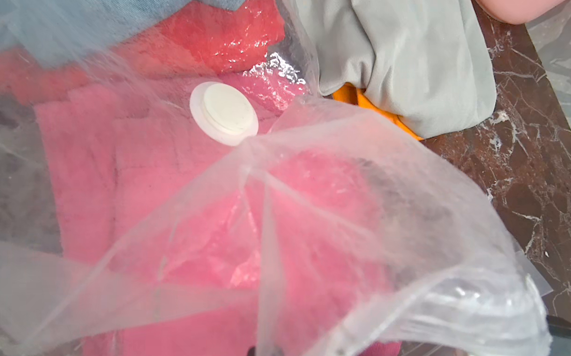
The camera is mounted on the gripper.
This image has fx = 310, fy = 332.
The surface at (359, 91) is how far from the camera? about 34.9 cm
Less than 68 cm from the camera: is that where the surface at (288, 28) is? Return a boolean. true
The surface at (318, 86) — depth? about 35.0 cm
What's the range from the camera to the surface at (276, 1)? about 31.4 cm
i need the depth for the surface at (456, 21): about 39.4 cm
